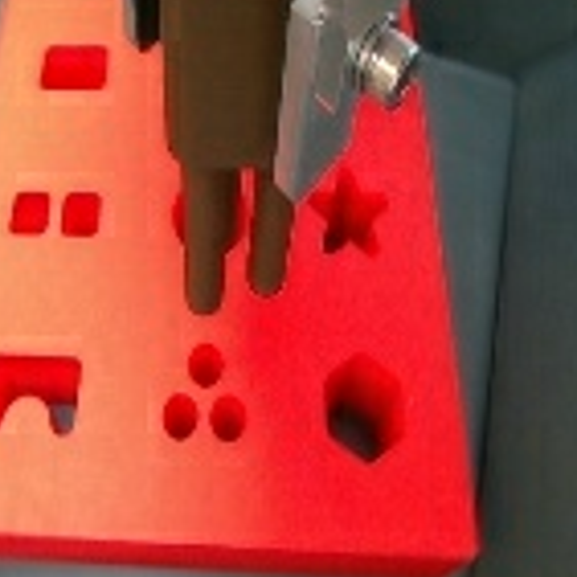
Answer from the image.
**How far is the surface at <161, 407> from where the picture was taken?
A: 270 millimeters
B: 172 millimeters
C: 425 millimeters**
A

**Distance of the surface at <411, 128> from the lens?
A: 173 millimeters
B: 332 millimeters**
B

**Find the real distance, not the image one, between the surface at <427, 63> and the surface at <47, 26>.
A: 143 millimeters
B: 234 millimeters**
B

